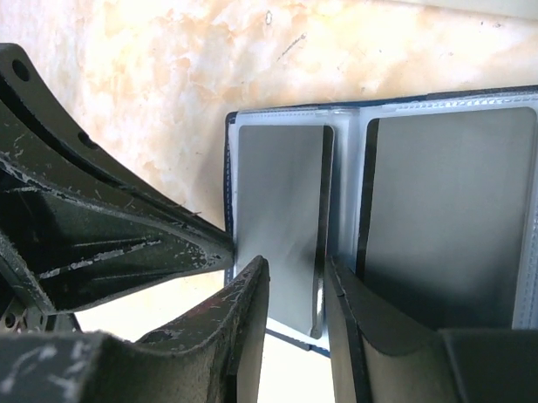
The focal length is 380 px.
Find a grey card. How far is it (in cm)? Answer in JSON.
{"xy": [285, 153], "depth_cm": 15.4}
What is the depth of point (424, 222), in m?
0.119
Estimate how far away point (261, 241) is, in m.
0.170
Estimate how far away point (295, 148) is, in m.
0.151
